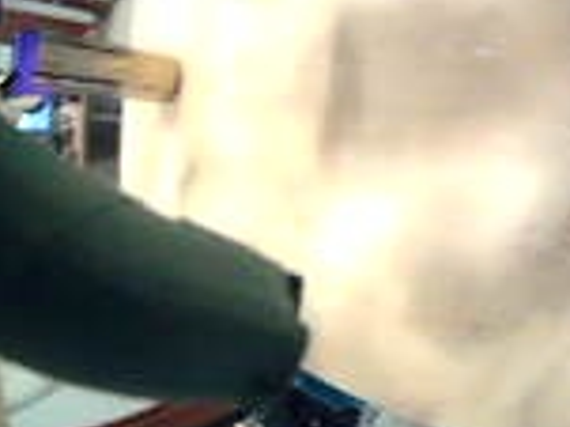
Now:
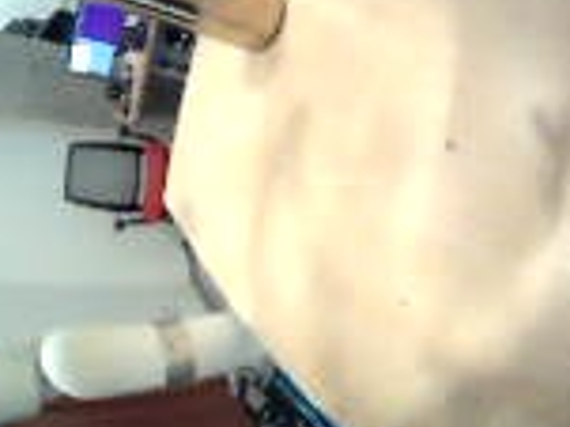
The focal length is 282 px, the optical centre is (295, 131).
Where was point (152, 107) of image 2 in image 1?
[95, 154]
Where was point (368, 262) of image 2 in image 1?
[246, 221]
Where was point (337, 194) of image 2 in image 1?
[225, 186]
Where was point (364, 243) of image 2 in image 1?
[242, 211]
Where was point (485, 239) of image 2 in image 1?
[291, 192]
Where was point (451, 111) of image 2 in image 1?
[267, 127]
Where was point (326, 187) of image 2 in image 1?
[219, 183]
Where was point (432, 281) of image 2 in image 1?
[275, 222]
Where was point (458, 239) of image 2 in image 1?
[281, 195]
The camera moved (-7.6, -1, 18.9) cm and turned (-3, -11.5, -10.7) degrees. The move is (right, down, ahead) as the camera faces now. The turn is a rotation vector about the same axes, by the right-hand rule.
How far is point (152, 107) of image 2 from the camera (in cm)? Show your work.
Match in image 1: (95, 154)
Lens distortion: too large to triangulate
Depth by eye ≈ 241.7 cm
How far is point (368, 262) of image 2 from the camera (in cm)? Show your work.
Match in image 1: (246, 221)
Lens distortion: too large to triangulate
Depth by eye ≈ 22.9 cm
